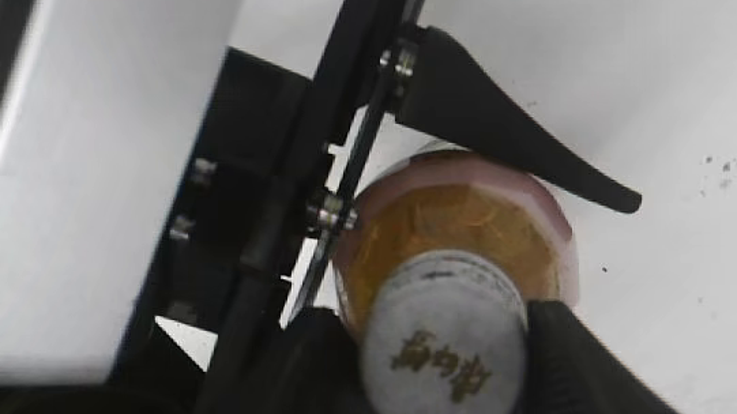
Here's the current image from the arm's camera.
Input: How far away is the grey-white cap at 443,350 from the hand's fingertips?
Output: approximately 0.5 inches
